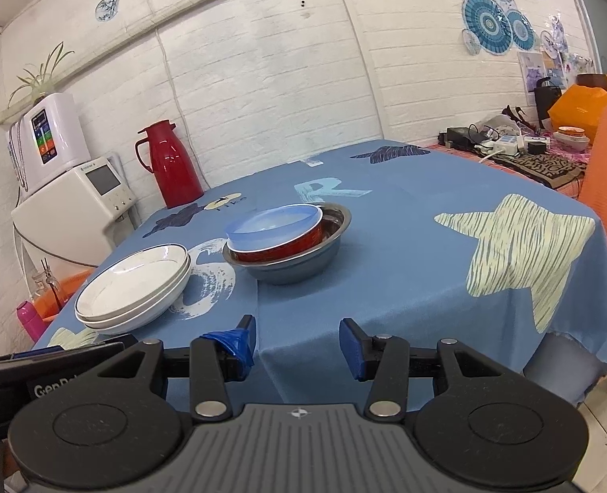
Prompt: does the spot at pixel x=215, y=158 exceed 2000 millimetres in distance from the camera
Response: No

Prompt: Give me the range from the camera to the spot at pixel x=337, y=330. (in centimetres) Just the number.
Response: 23.2

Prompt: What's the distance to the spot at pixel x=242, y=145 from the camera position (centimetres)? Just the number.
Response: 99.1

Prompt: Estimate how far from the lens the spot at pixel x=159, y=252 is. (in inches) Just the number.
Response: 16.3

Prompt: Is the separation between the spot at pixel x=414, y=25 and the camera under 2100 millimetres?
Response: Yes

